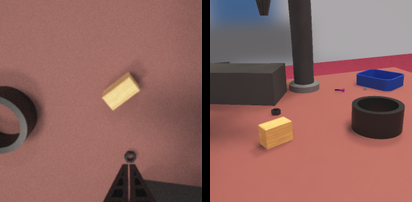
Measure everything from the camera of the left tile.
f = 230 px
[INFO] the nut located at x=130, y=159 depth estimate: 41.6 cm
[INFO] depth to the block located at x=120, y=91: 34.0 cm
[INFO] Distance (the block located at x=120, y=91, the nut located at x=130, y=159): 14.6 cm
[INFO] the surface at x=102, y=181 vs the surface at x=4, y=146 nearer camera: the surface at x=4, y=146
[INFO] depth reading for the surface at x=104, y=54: 36.3 cm
